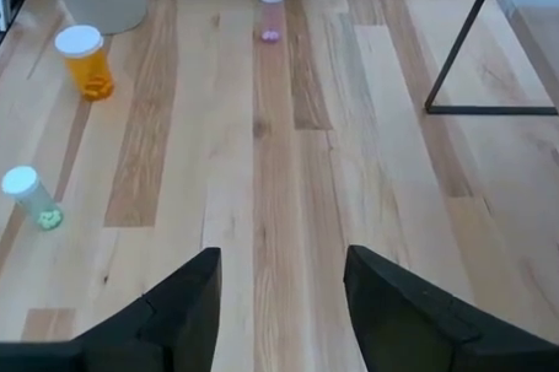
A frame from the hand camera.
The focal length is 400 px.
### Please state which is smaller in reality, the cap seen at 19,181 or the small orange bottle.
the cap

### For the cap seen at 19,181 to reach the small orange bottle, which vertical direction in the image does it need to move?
up

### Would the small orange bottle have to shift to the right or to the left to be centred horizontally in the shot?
right

